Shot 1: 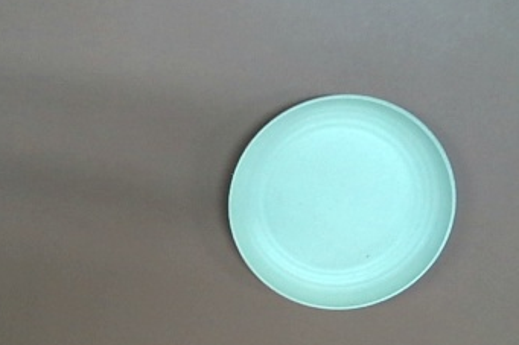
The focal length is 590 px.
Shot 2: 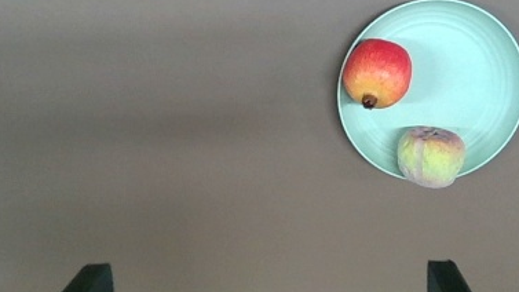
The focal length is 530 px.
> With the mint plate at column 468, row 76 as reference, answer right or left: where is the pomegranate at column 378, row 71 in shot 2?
left
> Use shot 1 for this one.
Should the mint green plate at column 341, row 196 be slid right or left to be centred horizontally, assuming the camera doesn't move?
left
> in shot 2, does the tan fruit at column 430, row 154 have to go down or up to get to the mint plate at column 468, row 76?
up
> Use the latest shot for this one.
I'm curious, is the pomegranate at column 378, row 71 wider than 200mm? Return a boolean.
false
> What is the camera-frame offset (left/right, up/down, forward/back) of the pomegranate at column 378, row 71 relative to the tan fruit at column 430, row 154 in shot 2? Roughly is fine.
63mm left, then 93mm up, then 39mm back
